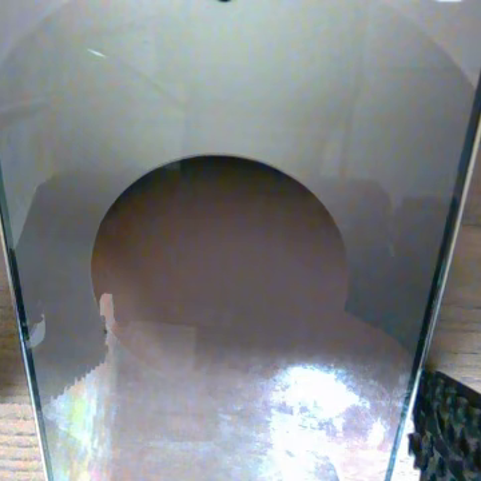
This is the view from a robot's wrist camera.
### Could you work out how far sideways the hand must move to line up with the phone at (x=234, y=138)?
5 mm to the right

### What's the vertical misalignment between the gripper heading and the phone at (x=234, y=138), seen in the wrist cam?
56 mm up

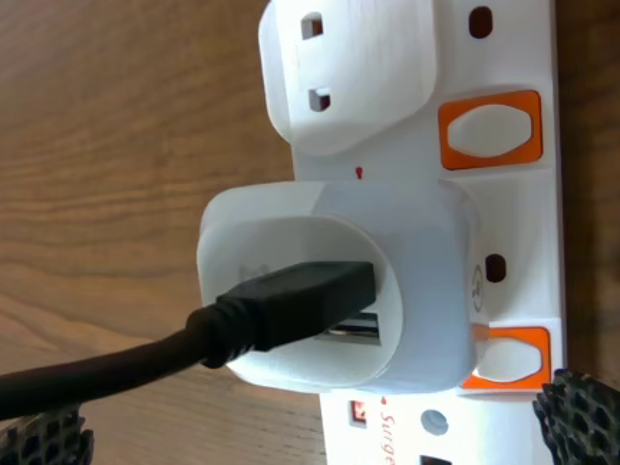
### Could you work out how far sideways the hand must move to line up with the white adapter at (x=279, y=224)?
3 mm to the left

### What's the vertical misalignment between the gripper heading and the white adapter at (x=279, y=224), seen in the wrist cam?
36 mm up

